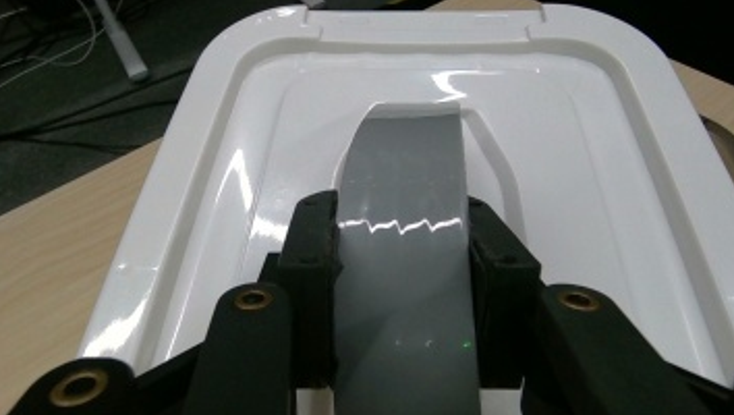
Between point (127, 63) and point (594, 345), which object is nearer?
point (594, 345)

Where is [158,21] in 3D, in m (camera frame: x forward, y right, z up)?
(1.881, -0.897, 0.798)

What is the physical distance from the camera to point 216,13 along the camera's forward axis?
6.218 feet

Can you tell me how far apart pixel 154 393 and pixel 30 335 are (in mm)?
341

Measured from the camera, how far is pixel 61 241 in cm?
37.4

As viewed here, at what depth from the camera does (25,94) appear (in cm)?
160.4

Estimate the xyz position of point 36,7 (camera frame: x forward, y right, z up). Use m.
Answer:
(1.839, -1.413, 0.855)

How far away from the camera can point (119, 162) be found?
1.416 ft

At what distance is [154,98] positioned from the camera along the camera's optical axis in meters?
1.545

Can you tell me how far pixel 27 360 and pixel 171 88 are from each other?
57.08 inches

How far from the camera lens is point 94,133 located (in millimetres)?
1447

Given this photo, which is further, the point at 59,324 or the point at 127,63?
the point at 127,63

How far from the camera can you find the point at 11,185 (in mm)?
1314

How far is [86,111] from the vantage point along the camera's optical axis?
4.992ft

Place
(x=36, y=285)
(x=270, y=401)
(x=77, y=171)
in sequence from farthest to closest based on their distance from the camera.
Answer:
(x=77, y=171), (x=36, y=285), (x=270, y=401)

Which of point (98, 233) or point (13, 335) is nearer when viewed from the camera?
point (13, 335)

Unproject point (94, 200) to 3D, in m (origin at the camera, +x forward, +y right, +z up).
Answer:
(0.402, -0.252, 0.007)

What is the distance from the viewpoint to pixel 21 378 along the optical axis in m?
0.301

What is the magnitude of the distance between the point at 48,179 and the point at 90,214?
118.5cm

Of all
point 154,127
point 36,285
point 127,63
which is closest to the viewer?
point 36,285

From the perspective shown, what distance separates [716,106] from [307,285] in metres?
0.512

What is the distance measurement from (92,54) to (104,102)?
1.180ft

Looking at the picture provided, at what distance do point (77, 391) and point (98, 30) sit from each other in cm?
226.1
